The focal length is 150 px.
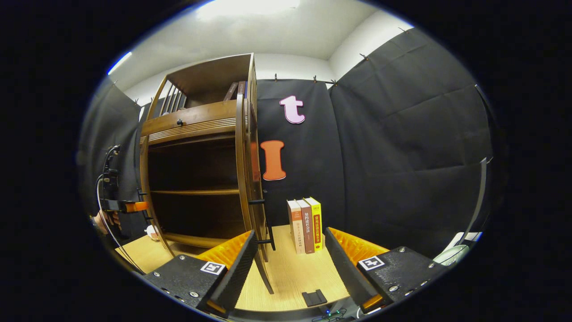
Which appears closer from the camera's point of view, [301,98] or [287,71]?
[301,98]

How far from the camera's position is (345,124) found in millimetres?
1124

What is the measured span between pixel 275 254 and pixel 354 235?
2.342 feet

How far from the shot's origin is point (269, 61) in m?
1.70

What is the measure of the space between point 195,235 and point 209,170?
0.49 metres

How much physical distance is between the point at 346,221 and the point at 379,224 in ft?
1.16

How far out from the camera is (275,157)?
107.9cm

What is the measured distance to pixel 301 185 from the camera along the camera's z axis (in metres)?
1.09

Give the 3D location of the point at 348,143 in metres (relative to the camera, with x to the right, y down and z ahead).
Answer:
(0.506, -0.198, 1.096)

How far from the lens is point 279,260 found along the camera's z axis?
1.722ft

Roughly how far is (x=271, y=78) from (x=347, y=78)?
74.0cm

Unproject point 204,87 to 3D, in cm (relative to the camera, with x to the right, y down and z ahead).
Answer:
(-64.9, -67.9, 82.8)

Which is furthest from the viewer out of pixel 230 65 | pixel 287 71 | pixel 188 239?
pixel 287 71

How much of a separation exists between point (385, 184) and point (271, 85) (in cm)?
132.9

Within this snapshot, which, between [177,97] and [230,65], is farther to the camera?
[177,97]

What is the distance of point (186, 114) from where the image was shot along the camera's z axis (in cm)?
47.6

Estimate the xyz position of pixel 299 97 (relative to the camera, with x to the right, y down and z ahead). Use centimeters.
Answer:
(10.9, -69.9, 117.9)

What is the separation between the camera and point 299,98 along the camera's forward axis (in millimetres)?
1176

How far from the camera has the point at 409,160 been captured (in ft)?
1.89

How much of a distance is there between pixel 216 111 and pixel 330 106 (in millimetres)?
1043

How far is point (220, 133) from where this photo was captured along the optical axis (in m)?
0.49

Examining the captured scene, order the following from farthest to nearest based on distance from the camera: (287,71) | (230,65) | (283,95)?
(287,71) → (283,95) → (230,65)

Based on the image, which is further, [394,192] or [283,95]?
[283,95]
